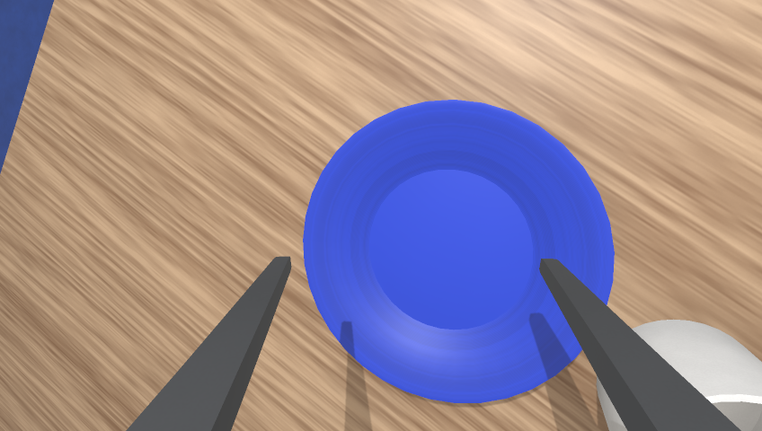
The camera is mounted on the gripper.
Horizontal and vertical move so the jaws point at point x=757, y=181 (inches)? 7.0 inches to the right and 0.5 inches up in the gripper's frame.
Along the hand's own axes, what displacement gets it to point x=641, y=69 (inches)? 4.8 inches to the right, 2.5 inches up and 3.8 inches forward, gripper frame.
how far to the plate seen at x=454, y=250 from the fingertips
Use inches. Close to 4.1 inches.
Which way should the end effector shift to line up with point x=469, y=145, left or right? I'd say right.
